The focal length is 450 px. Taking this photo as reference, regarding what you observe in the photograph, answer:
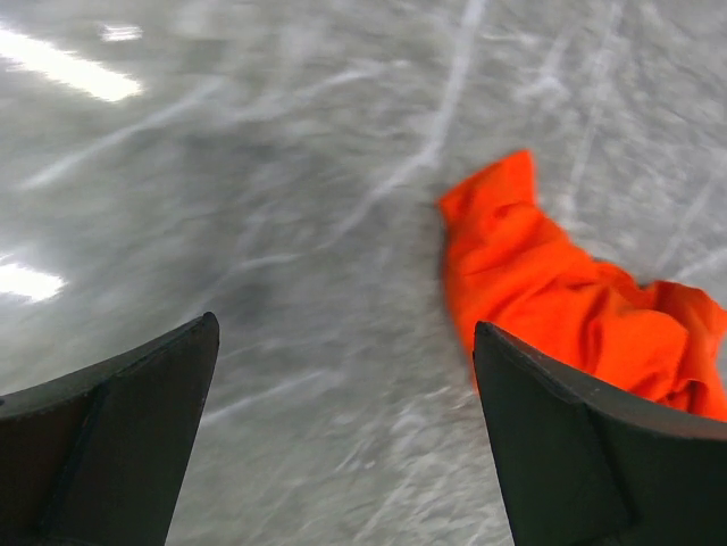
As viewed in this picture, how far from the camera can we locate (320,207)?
21.5 cm

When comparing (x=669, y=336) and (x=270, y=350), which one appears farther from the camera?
(x=669, y=336)

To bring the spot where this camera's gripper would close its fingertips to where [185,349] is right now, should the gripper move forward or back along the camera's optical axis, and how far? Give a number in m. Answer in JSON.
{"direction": "back", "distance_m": 0.027}

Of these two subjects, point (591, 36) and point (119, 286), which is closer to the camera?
point (119, 286)

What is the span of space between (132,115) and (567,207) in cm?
25.0

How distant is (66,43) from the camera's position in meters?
0.156

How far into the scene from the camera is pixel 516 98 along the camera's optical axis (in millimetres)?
244

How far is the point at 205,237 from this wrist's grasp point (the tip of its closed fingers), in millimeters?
86

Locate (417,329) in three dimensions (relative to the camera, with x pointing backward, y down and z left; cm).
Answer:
(-26.2, 3.1, -3.3)

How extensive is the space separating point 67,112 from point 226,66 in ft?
0.202

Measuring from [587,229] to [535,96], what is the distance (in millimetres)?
102

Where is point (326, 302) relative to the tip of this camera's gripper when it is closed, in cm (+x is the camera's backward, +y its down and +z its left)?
(-8.2, -0.4, 1.2)

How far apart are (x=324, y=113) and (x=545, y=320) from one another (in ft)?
0.542

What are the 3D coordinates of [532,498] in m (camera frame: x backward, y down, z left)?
(-0.097, 0.049, -0.038)

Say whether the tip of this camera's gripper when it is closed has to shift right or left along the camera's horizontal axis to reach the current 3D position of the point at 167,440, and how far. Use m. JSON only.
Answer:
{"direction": "left", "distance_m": 0.043}

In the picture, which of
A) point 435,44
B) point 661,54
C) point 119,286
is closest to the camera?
point 119,286

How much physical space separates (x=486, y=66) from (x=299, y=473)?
0.247 metres

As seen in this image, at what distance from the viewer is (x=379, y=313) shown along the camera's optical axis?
247 mm

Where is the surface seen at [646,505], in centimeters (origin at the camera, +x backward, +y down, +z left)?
(-6.1, 3.2, -3.9)

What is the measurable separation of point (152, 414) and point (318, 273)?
128mm

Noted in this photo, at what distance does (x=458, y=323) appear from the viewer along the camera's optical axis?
10.00 inches

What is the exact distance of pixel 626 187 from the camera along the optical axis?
0.999 ft

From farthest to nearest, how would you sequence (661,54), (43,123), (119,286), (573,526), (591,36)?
(661,54) > (591,36) > (119,286) > (43,123) > (573,526)

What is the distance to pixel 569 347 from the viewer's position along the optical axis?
0.256 m

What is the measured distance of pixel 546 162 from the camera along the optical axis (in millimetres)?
267

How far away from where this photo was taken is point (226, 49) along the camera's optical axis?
0.178m

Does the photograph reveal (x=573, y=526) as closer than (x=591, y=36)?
Yes
